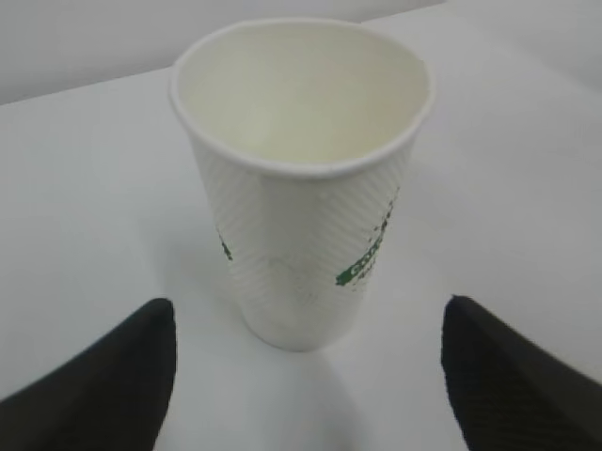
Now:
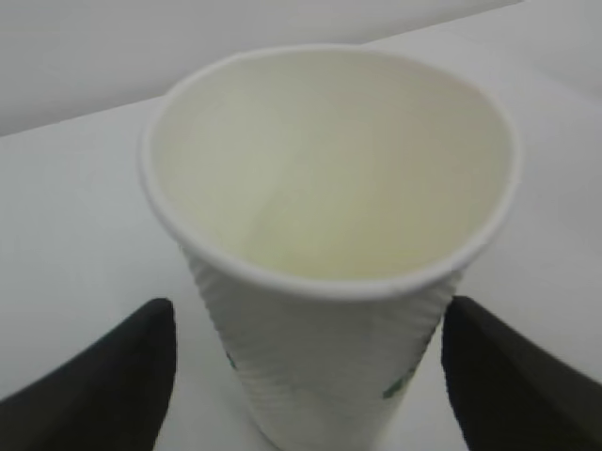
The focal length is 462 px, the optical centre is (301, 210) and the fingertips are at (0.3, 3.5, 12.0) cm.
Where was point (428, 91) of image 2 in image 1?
[377, 50]
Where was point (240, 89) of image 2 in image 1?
[242, 47]
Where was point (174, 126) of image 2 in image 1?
[193, 70]
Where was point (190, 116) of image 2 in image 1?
[205, 64]
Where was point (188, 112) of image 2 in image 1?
[203, 61]
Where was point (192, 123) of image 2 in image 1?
[206, 70]
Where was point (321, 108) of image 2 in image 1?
[301, 63]
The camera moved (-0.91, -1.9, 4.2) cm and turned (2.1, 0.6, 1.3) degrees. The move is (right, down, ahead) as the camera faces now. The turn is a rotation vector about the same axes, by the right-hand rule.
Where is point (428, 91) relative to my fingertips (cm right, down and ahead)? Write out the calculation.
Same point in image 1: (377, 50)
Lens distortion: small
Corrected for the turn = (377, 50) rotated by (-2.1, -0.6, -1.3) degrees = (368, 67)
Shift in x = 368 - 428 = -60 px
Pixels from centre = 368 - 301 = 67 px
Depth = (focal length * move right - pixels from centre * move ahead) / shift = (462 * (-0.91) - 67 * 4.2) / (-60) = (-420.42 - 281.4) / (-60) = -701.82 / (-60) = 11.7 cm
Right of the camera = (x - centre x) * depth / focal length = (428 - 301) * 11.7 / 462 = 3.2 cm
Down from the camera = (y - centre y) * depth / focal length = (91 - 210) * 11.7 / 462 = -3.0 cm
Offset = (right, down, depth) - fingertips = (3.2, -3.0, 11.7) - (0.3, 3.5, 12.0) = (2.9, -6.5, -0.3) cm
Between the fingers? no
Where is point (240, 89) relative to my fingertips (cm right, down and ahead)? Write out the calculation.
Same point in image 1: (242, 47)
Lens distortion: small
Corrected for the turn = (242, 47) rotated by (-2.1, -0.6, -1.3) degrees = (234, 67)
Shift in y = 67 - 89 = -22 px
Pixels from centre = 67 - 210 = -143 px
Depth = (focal length * move down - pixels from centre * move ahead) / shift = (462 * (-1.9) - (-143) * 4.2) / (-22) = (-877.8 - (-600.6)) / (-22) = -277.2 / (-22) = 12.6 cm
Right of the camera = (x - centre x) * depth / focal length = (240 - 301) * 12.6 / 462 = -1.7 cm
Down from the camera = (y - centre y) * depth / focal length = (89 - 210) * 12.6 / 462 = -3.3 cm
Offset = (right, down, depth) - fingertips = (-1.7, -3.3, 12.6) - (0.3, 3.5, 12.0) = (-2.0, -6.8, 0.6) cm
Between the fingers? no
